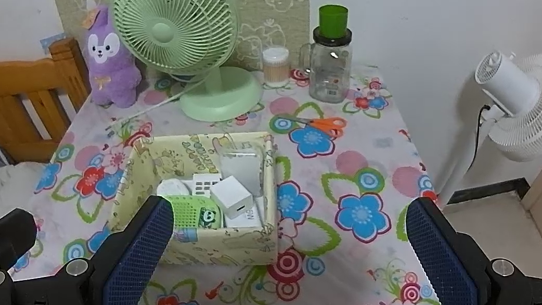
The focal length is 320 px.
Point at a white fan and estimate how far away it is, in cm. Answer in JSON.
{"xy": [535, 93], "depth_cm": 59.6}
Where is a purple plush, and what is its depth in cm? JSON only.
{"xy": [113, 72], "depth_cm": 60.6}
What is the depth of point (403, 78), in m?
0.793
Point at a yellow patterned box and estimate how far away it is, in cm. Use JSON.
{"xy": [156, 159], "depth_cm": 44.8}
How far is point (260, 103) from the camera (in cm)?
64.4
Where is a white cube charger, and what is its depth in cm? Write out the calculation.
Location: (229, 194)
Endpoints: (220, 181), (243, 211)
Size in pixels = sqrt((243 - 220)^2 + (211 - 181)^2) = 38 px
Real size ≈ 5.0 cm
Distance from the camera = focal length * real size / size in pixels = 320 * 5.0 / 38 = 42.1 cm
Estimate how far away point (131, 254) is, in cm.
8.0
